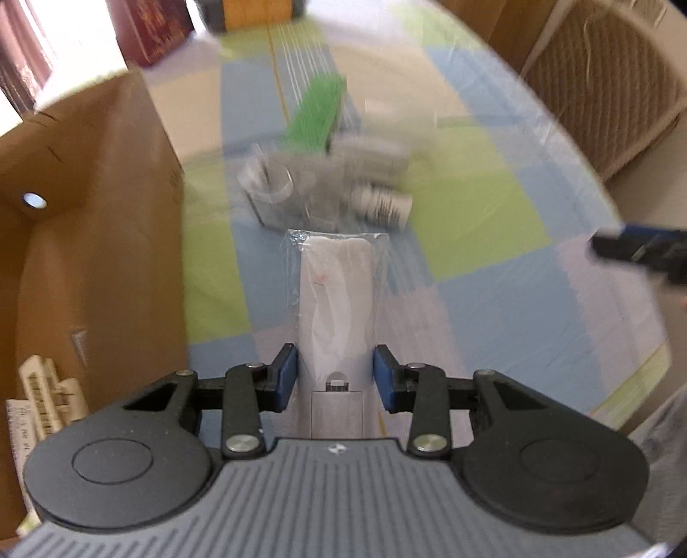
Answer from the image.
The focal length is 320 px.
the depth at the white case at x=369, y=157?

It's about 232 millimetres away.

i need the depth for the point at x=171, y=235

The point at x=171, y=235 sits about 215 millimetres away.

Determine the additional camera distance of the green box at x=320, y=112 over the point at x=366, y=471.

The green box at x=320, y=112 sits 188 millimetres further back.

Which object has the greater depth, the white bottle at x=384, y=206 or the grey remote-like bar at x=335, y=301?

The white bottle is the farther one.

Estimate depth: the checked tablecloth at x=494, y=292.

250 millimetres from the camera.

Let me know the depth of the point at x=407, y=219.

Roughly 250 millimetres.

